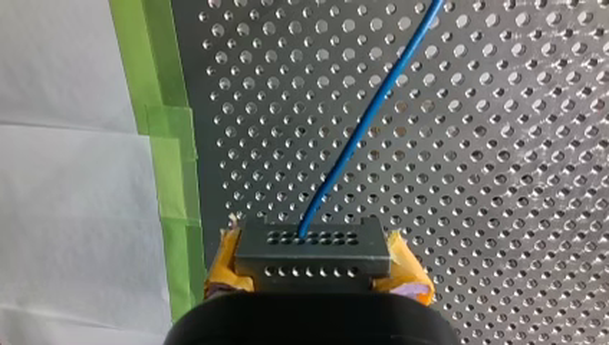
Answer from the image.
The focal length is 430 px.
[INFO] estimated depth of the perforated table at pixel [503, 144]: 13.3 in
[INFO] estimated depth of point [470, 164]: 13.7 in
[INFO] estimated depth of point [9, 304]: 20.8 in
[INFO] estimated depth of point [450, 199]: 14.4 in
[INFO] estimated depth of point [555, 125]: 12.9 in
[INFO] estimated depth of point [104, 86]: 14.4 in
